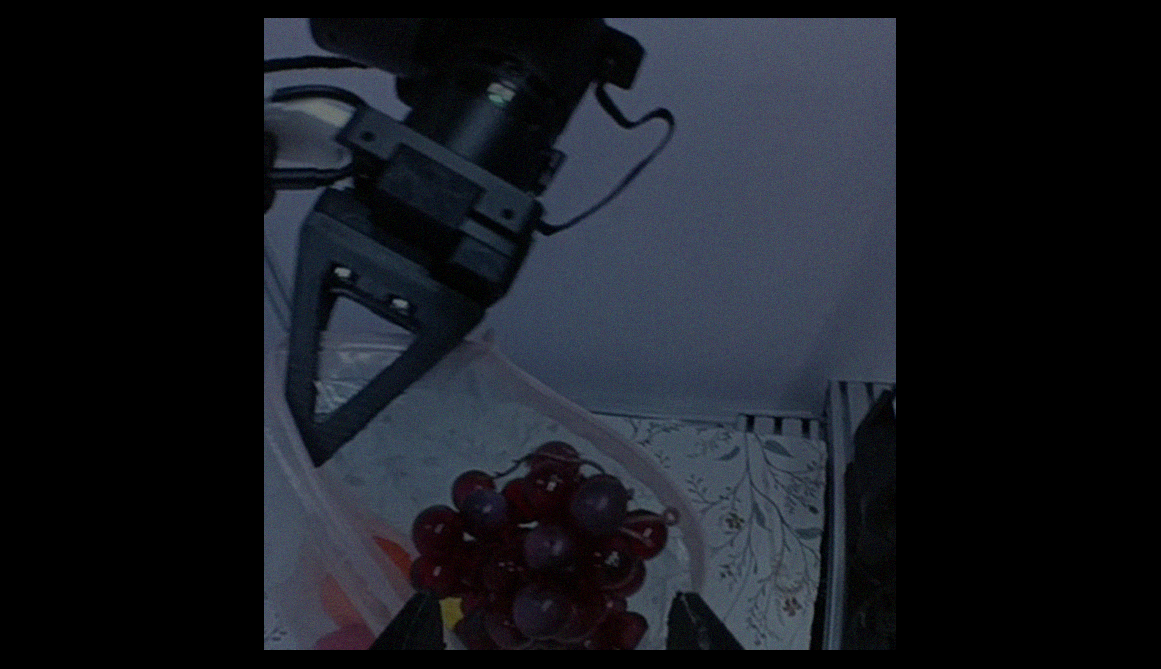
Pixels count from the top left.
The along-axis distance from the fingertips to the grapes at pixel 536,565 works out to six centimetres.
